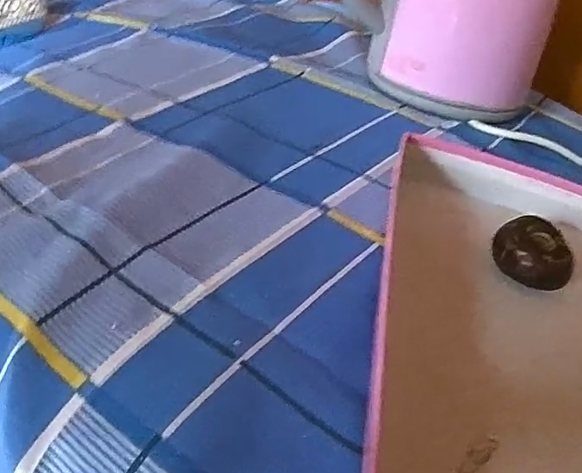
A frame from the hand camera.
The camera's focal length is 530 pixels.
Estimate how far from the lens pixel <313, 258> is. Report lengths in inches. Leave out the unit.
9.7
Estimate how far from the lens pixel <184, 57> is. Report lengths in inches. Leave out the unit.
18.3
Estimate how far from the lens pixel <23, 326> is. Report lengths in inches. Leave out the unit.
7.8
Estimate how far from the lens pixel <67, 462> is. Report lengths in inches. Leave out the unit.
6.3
Estimate how far from the lens pixel <151, 82> is. Report lengths in inches. Leave out the unit.
16.4
Estimate how far from the lens pixel <153, 298> is. Report lengths in inches. Leave out the unit.
8.5
